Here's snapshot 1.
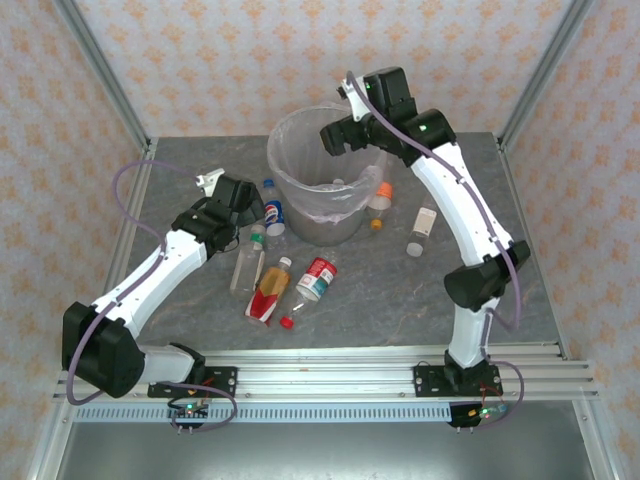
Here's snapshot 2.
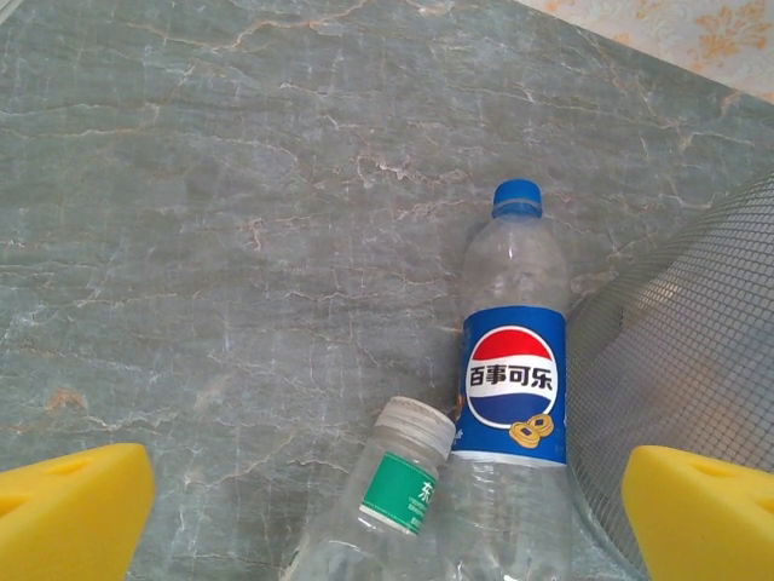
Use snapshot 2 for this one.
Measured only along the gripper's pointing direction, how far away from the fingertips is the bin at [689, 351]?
~97 mm
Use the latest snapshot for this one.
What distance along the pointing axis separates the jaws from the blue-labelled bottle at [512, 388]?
~124 mm
